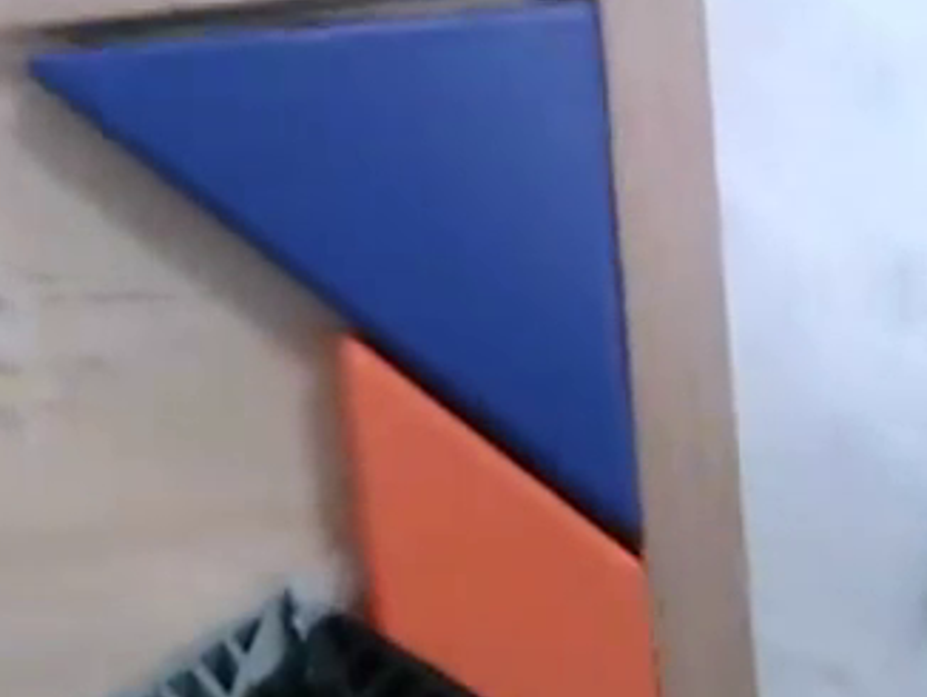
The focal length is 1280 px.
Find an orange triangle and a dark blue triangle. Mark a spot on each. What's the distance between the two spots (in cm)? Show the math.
Orange triangle: pixel (493, 581), depth: about 11.4 cm
Dark blue triangle: pixel (416, 163), depth: about 10.9 cm
Difference in the image plane: about 3.7 cm
Depth difference = 11.4 - 10.9 = 0.5 cm
Distance = sqrt(difference in the image plane^2 + depth difference^2) = sqrt(3.7^2 + 0.5^2) = 3.7 cm
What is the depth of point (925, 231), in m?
0.122
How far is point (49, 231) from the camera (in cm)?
11.2
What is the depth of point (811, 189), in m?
0.120
